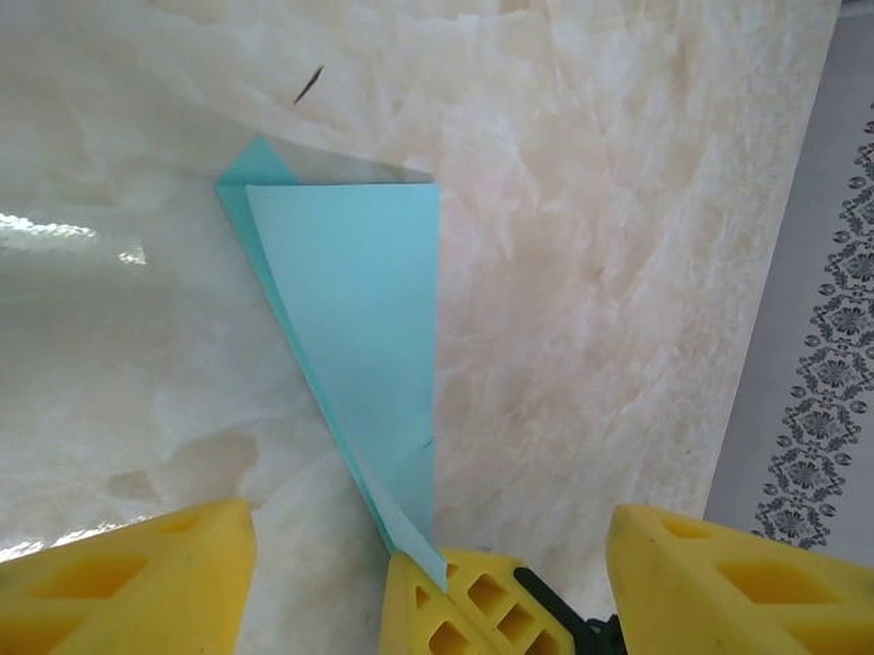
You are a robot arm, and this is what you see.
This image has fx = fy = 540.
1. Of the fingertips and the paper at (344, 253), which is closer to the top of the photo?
The paper at (344, 253) is closer to the top edge than the fingertips.
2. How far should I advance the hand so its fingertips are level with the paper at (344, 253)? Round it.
Approx. 9 cm.
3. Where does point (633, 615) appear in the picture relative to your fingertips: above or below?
In the picture, point (633, 615) is below the fingertips.
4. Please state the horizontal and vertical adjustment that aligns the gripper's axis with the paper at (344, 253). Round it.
The gripper should go 3 cm to the left and 2 cm up.
